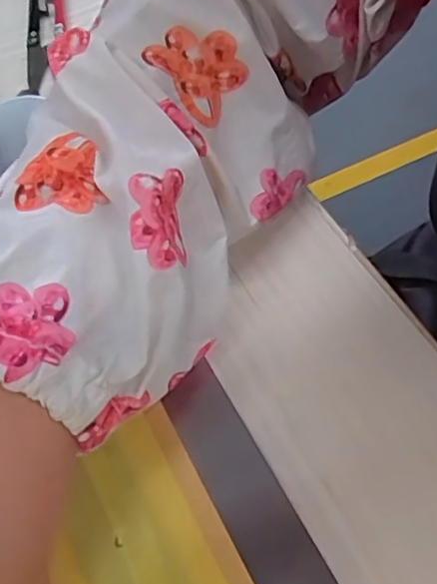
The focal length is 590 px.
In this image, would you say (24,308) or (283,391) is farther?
(283,391)

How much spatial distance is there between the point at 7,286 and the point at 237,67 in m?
0.114

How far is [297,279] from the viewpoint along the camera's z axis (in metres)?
0.236

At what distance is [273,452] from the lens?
205mm

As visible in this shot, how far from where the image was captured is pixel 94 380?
5.83 inches

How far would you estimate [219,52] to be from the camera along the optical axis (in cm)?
20.7

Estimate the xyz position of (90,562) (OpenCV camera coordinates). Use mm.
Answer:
(-38, 81, 175)

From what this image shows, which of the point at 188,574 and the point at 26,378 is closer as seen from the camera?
the point at 26,378

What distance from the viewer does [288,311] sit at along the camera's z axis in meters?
0.227

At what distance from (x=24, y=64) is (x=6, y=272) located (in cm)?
20.6

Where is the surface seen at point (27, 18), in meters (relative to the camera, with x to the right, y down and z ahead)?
(-0.109, -0.156, 0.328)

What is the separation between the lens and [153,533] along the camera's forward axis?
183 mm

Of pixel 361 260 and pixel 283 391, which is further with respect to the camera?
pixel 361 260

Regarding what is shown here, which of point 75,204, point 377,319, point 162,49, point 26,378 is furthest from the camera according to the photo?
point 377,319

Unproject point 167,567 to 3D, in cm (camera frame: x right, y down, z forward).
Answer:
(-1.5, 8.2, 17.7)

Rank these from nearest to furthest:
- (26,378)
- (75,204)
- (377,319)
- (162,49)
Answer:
(26,378) < (75,204) < (162,49) < (377,319)

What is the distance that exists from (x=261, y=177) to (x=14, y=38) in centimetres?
19.6

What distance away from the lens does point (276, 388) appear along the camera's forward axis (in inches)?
8.46

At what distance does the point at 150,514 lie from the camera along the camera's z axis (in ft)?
0.610

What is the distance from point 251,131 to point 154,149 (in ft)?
0.176

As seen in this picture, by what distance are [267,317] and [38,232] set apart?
100mm

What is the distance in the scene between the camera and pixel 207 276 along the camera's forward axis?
0.196 m
